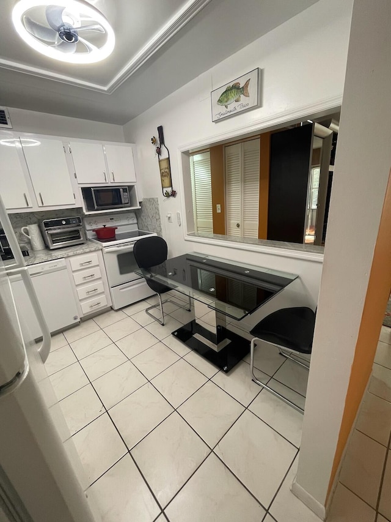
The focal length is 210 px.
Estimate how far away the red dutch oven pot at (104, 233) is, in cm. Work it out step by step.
Opposite edges: (92, 231), (116, 230)
Real size ≈ 31.1 cm
Size in the image = √((116 - 92)² + (231 - 230)²) = 24 px
Distance = focal length × real size / size in the image = 210 × 31.1 / 24 = 272.1 cm
